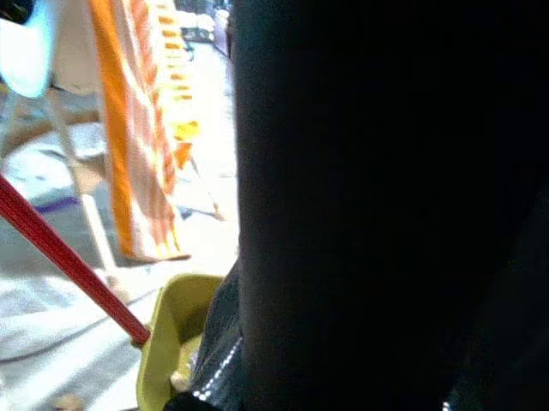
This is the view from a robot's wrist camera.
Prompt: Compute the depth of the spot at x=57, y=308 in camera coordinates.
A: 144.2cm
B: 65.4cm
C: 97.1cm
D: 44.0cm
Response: C

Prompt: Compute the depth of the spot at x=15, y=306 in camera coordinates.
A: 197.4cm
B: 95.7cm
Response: B

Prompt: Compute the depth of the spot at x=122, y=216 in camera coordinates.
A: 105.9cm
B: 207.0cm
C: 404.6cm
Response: A

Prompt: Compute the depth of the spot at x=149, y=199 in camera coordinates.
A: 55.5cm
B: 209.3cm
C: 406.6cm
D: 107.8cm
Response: D

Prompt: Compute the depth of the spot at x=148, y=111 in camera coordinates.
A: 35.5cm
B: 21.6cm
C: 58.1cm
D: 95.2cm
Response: D

